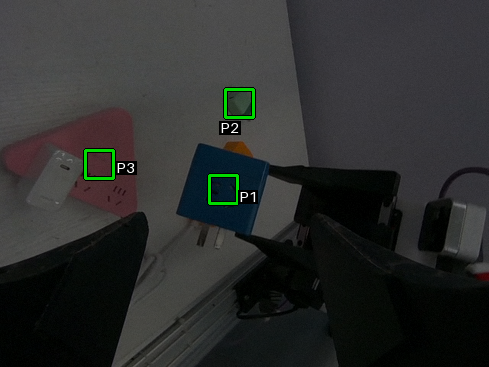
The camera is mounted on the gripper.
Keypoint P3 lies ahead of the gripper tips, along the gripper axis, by 155 mm.
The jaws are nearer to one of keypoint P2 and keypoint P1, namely keypoint P1.
